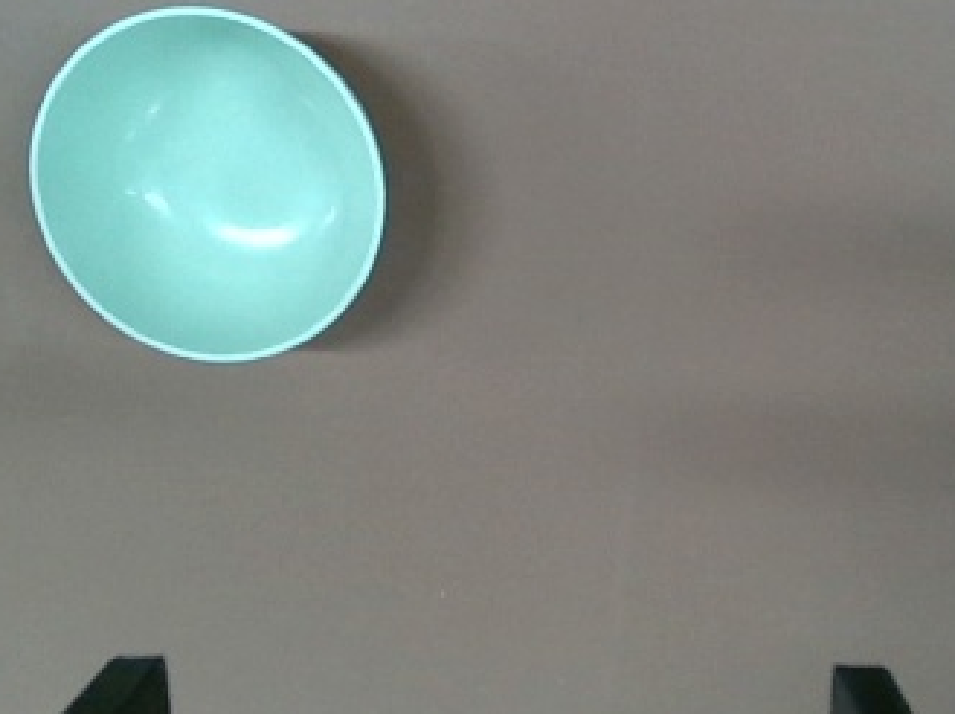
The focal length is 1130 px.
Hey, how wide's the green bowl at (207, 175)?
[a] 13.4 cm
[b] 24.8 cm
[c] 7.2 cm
a
